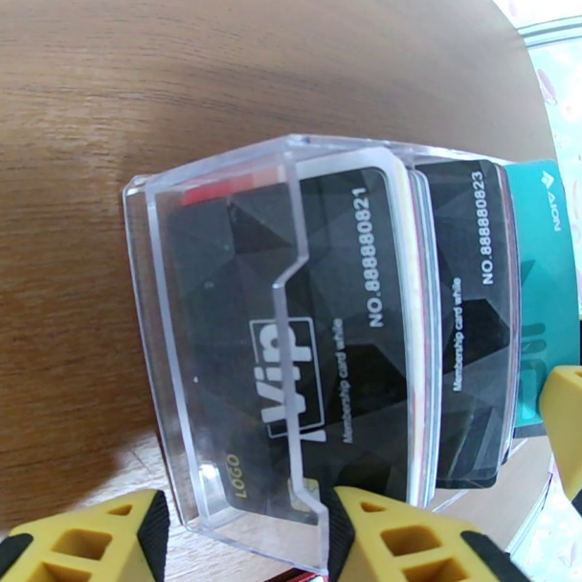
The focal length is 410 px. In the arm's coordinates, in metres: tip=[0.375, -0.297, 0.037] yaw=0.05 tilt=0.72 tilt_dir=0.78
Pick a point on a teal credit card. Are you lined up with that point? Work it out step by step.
Teal credit card: pixel (547, 256)
Where the gripper would land, going straight down: (262, 499)
Error right in the image ≈ 0.069 m
Error up in the image ≈ 0.062 m
Image right, in the arm's axes = (cos(yaw), sin(yaw)) = (cos(0.05), sin(0.05)) = (0.999, 0.050)
Image up, in the arm's axes = (-sin(yaw), cos(yaw)) = (-0.050, 0.999)
Move = error right × image right + error up × image up = 0.069 × (0.999, 0.050) + 0.062 × (-0.050, 0.999) = (0.066, 0.065) m
Goal = tip + move = (0.375, -0.297) + (0.066, 0.065) = (0.441, -0.232) m
Distance to move = √(0.066² + 0.065²) = 0.093 m
Lined up (within 0.02 m)? 0.093 ≥ 0.02, so no
